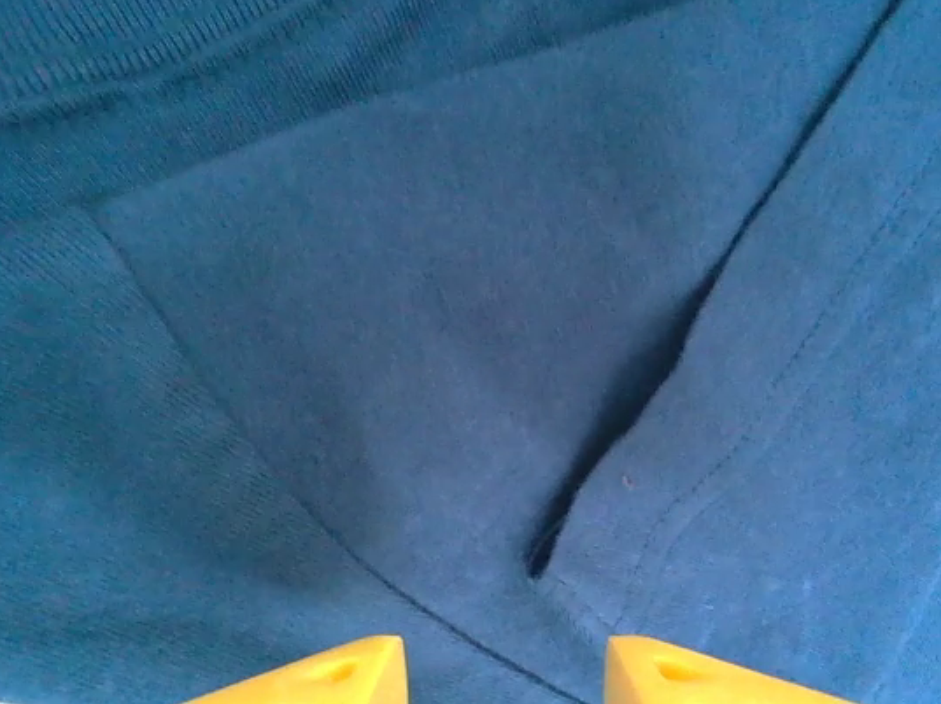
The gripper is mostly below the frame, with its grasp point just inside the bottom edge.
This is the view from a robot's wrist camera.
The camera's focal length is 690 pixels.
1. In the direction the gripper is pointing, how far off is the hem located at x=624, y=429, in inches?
Approx. 1.7 inches
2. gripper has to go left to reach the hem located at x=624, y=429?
No
